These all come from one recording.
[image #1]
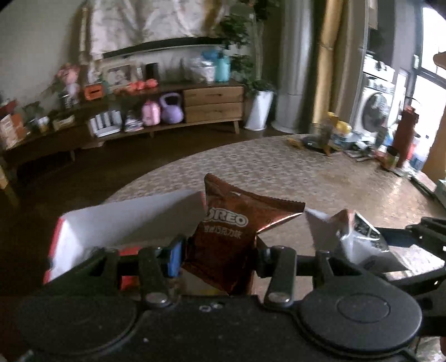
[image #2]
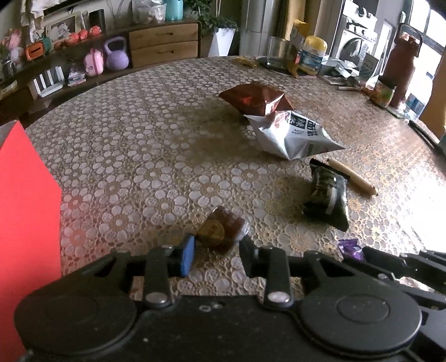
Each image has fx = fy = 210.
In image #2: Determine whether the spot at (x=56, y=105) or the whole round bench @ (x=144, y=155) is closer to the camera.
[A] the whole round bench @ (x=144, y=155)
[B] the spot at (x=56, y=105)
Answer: [A]
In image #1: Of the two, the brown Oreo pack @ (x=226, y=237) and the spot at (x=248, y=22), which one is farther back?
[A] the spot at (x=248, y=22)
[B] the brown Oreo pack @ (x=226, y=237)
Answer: [A]
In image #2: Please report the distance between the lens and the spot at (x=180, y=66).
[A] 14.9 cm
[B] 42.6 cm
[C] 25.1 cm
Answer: [B]
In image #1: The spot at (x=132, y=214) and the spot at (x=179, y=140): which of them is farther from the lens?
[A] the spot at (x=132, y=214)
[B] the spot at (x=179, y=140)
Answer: [B]
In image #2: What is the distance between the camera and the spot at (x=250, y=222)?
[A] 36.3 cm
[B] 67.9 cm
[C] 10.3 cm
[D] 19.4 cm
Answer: [D]
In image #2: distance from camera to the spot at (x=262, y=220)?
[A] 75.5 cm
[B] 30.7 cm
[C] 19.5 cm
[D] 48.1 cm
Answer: [C]
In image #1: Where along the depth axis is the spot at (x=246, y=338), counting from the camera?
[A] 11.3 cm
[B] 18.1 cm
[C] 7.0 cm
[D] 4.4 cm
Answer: [D]
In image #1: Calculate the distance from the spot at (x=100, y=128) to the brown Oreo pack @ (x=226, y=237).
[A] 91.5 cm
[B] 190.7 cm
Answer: [B]
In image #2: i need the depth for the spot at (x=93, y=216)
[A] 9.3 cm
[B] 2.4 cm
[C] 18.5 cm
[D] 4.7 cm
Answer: [C]
